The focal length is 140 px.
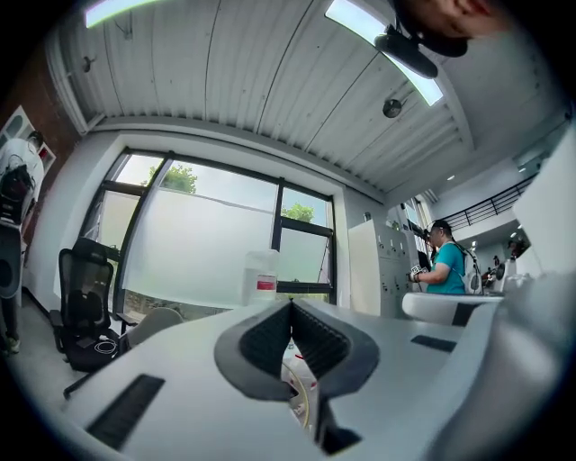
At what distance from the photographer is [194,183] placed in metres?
1.45

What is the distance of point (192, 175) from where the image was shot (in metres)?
1.47

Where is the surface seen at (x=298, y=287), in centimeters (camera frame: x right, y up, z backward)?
(13.0, -65.2, -147.3)

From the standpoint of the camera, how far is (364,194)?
2114 millimetres

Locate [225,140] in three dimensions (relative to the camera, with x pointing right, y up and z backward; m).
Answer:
(-0.749, 1.097, -1.391)

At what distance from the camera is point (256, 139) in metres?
1.45

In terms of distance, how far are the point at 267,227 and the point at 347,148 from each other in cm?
150.0

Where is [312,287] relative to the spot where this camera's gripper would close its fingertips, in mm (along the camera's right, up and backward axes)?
(300, -630, -1423)

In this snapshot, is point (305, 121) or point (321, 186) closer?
point (305, 121)

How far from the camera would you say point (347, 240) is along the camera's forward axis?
64.08 inches

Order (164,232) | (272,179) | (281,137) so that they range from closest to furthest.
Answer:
(164,232)
(281,137)
(272,179)

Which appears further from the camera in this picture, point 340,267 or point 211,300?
point 340,267

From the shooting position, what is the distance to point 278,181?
72.16 inches

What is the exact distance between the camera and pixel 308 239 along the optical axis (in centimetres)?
180.9

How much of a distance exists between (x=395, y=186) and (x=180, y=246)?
338.8 cm

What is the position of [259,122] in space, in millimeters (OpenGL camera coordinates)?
(-323, 1291, -1336)

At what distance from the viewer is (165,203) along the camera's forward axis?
125.0 cm

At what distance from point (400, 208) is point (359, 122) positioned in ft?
8.31

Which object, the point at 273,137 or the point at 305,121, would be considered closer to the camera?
the point at 305,121

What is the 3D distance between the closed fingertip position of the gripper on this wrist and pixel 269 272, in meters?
0.80

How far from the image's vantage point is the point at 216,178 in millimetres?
1574

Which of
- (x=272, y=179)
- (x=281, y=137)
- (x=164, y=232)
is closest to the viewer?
(x=164, y=232)

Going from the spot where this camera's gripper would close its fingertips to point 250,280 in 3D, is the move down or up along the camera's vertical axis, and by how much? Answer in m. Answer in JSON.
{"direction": "down", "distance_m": 0.267}

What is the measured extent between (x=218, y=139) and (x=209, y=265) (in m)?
1.49

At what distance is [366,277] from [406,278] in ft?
2.12

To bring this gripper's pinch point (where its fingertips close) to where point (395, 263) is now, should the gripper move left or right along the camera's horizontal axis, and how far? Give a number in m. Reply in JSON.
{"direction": "right", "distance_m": 1.221}

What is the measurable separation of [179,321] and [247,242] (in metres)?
1.00
